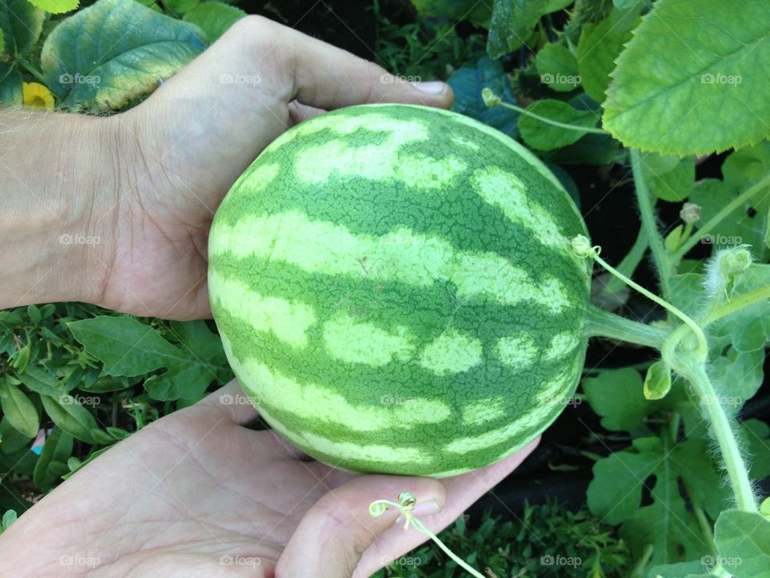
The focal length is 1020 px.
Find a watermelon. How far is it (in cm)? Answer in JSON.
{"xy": [401, 291], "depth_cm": 33.8}
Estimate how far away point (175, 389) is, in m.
0.46
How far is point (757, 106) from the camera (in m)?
0.33
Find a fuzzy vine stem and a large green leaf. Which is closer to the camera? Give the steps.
Fuzzy vine stem: at (720, 433), depth: about 34.5 cm
Large green leaf: at (156, 354), depth: about 46.0 cm
Compare the depths: 34.5 < 46.0
Answer: fuzzy vine stem
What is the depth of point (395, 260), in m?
0.34
